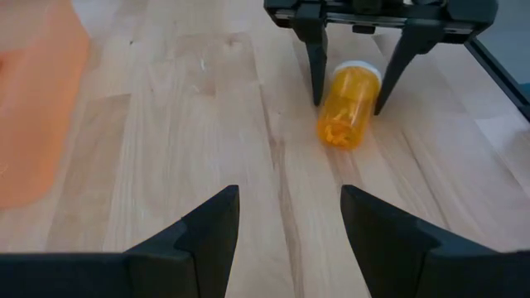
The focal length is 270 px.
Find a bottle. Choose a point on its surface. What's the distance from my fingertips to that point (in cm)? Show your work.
Where the fingertips would meet: pixel (292, 198), depth ≈ 11.0 cm
Bottle: pixel (346, 112), depth ≈ 21.5 cm
Forward = object depth − fingertip depth = 21.5 − 11.0 = 10.5 cm
Right of the fingertips ≈ 5.3 cm
Down from the fingertips ≈ -5.1 cm
Total distance = √(forward² + right² + down²) = √(10.5² + 5.3² + (-5.1)²) = 12.8 cm
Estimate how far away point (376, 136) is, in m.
0.24
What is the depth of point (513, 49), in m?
1.46
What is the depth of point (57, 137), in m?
0.26
